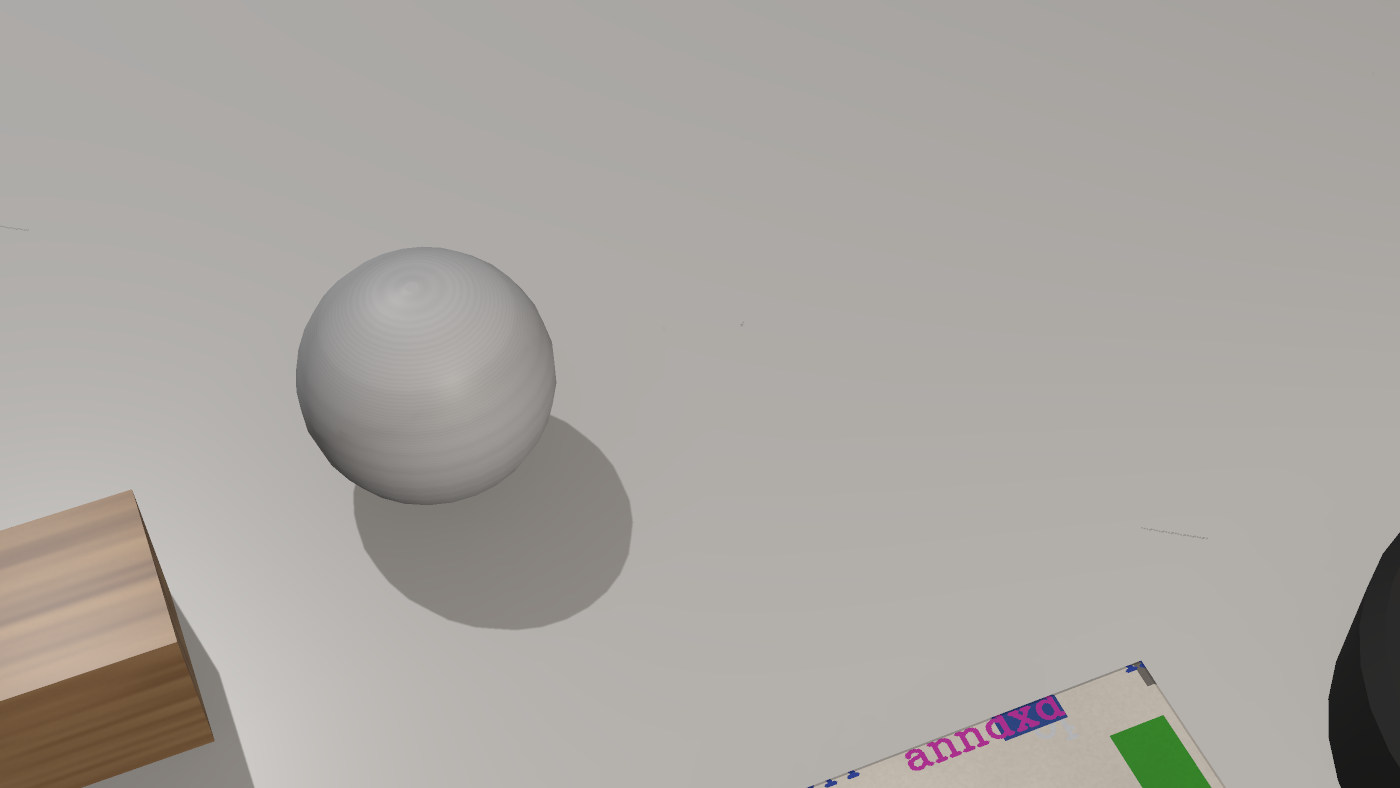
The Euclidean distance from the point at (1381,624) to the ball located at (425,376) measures 19.7 centimetres.
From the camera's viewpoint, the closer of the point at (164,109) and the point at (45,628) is the point at (45,628).
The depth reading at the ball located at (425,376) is 41.1 centimetres.
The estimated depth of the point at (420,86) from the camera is 54.6 centimetres.
